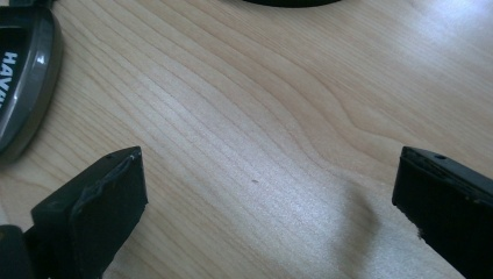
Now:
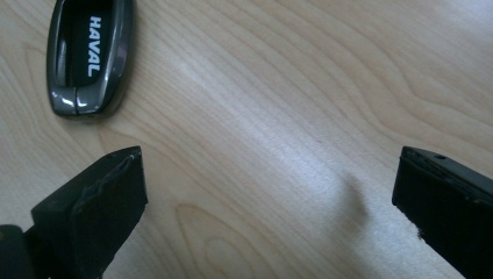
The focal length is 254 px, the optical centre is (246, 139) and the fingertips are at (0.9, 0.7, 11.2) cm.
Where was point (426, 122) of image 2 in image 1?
[368, 154]
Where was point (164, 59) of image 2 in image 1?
[89, 97]
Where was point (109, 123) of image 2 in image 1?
[13, 170]
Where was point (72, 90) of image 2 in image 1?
out of view
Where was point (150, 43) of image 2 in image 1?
[75, 80]
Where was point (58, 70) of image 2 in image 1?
out of view
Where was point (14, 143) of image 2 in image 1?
out of view
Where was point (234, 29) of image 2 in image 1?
[168, 64]
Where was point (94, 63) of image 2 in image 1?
[1, 100]
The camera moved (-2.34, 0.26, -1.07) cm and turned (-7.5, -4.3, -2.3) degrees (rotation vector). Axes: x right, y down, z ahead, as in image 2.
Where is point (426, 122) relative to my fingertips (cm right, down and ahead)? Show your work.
Same point in image 1: (368, 154)
Lens distortion: small
With the camera's turn undone = (368, 154) rotated by (7.5, 4.3, 2.3) degrees = (392, 126)
Shift in x = 392 - 426 = -34 px
Pixels from centre = 392 - 246 = 146 px
Depth = (focal length * move right - pixels from centre * move ahead) / shift = (254 * (-2.34) - 146 * (-1.07)) / (-34) = (-594.36 - (-156.22)) / (-34) = -438.14 / (-34) = 12.9 cm
Right of the camera ~ 9.3 cm
Down from the camera ~ -0.9 cm
Offset = (right, down, depth) - fingertips = (9.3, -0.9, 12.9) - (0.9, 0.7, 11.2) = (8.4, -1.6, 1.7) cm
Is that point where the fingertips would close? no
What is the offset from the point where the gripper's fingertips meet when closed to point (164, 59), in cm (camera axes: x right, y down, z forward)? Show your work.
Same point in image 1: (89, 97)
Lens distortion: small
With the camera's turn undone = (89, 97) rotated by (7.5, 4.3, 2.3) degrees = (112, 59)
Shift in x = 112 - 164 = -52 px
Pixels from centre = 112 - 246 = -134 px
Depth = (focal length * move right - pixels from centre * move ahead) / shift = (254 * (-2.34) - (-134) * (-1.07)) / (-52) = (-594.36 - 143.38) / (-52) = -737.74 / (-52) = 14.2 cm
Right of the camera = (x - centre x) * depth / focal length = (164 - 246) * 14.2 / 254 = -4.6 cm
Down from the camera = (y - centre y) * depth / focal length = (59 - 139) * 14.2 / 254 = -4.5 cm
Offset = (right, down, depth) - fingertips = (-4.6, -4.5, 14.2) - (0.9, 0.7, 11.2) = (-5.5, -5.2, 3.0) cm
Is that point where the fingertips would close? no
